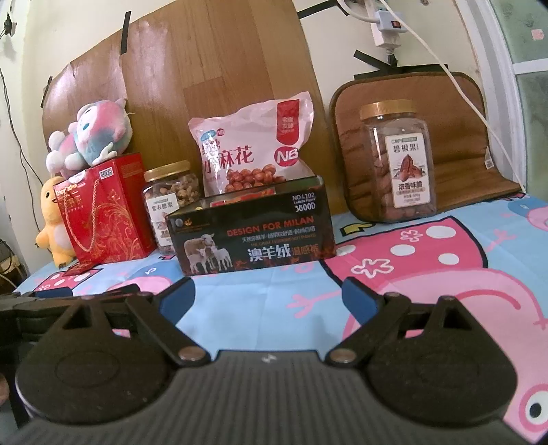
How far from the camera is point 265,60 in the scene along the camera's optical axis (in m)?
0.42

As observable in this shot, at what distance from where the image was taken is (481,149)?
15.44 inches

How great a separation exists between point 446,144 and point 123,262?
66.0cm

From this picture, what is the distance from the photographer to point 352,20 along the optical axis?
1.210ft

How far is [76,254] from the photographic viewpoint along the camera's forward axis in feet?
1.47

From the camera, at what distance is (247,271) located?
0.969 ft

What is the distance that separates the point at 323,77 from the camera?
42.1 cm

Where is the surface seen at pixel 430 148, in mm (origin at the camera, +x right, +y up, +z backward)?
(221, 98, -287)

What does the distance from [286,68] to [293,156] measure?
18.4 centimetres

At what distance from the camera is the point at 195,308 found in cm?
23.7

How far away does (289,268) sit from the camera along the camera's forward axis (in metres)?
0.28

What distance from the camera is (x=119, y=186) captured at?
0.39 metres

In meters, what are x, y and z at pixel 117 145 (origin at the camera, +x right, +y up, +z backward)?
(-0.293, 0.146, -0.422)

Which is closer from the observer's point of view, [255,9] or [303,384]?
[303,384]

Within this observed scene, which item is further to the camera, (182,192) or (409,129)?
(182,192)

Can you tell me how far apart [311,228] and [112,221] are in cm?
36.4

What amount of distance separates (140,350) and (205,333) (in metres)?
0.16

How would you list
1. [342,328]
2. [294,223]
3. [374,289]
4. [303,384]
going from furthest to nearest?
1. [294,223]
2. [374,289]
3. [342,328]
4. [303,384]

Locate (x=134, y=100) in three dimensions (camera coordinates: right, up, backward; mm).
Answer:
(-299, 268, -468)

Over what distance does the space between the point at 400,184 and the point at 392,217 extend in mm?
47

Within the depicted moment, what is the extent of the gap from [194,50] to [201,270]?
1.406 ft

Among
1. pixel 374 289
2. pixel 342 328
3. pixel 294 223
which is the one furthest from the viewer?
pixel 294 223

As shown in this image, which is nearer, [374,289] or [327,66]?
[374,289]
